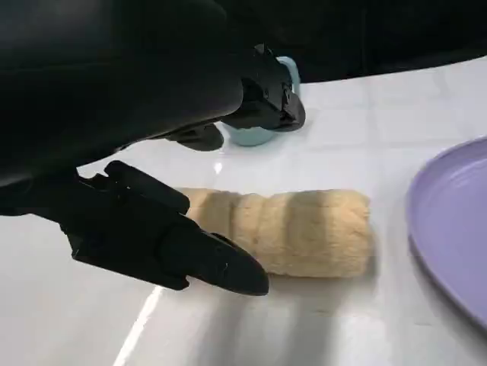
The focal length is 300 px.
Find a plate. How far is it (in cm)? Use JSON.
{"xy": [456, 221], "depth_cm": 21.6}
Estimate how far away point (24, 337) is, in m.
0.249
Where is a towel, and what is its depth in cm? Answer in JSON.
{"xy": [297, 232], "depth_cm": 19.5}
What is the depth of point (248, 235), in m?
0.210
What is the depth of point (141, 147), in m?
0.471
